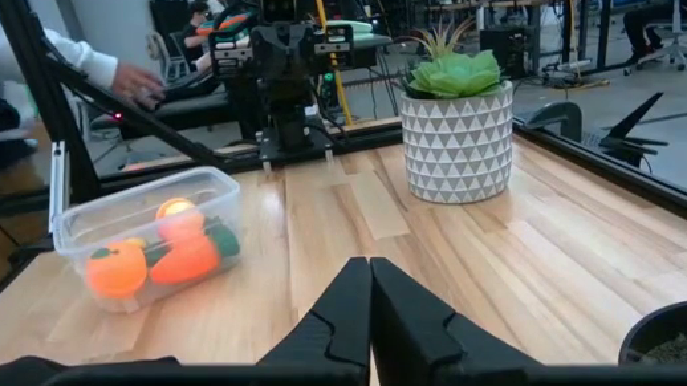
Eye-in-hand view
Does the surface at (264, 68) sit beyond the 90 cm mark from the camera? Return a boolean. False
The surface at (634, 244) is how far from the camera? Roughly is fine. 40 cm
Can you measure the surface at (671, 183) to the surface at (312, 189)? Roughly is fine. 43 cm
In this picture, how far from the camera is the surface at (570, 313)? Roughly is fine. 33 cm
Now determine: the surface at (312, 189) or the surface at (394, 334), which is farther from the camera? The surface at (312, 189)
